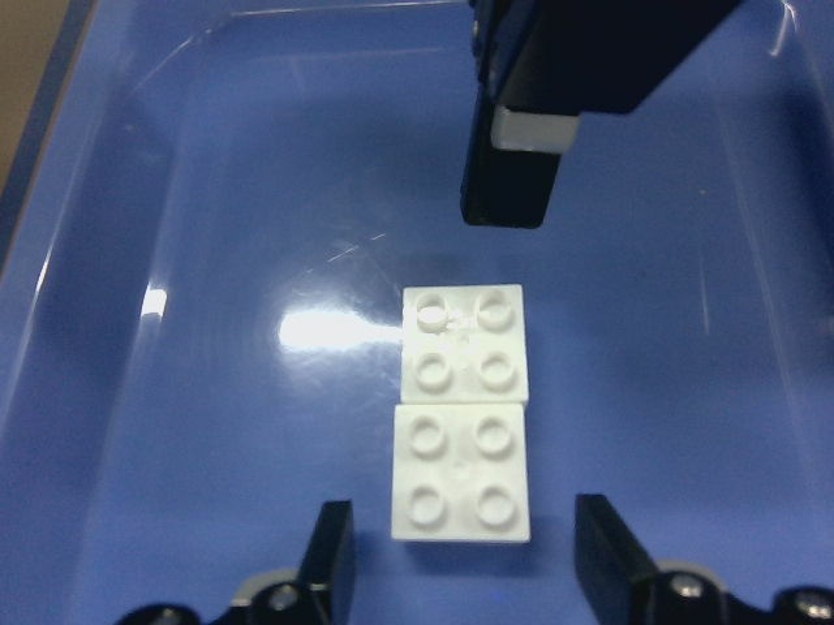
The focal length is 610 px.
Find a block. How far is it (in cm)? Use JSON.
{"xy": [459, 488], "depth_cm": 14.0}
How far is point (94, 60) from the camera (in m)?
0.20
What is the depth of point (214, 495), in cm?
16.5
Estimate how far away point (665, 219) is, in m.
0.18
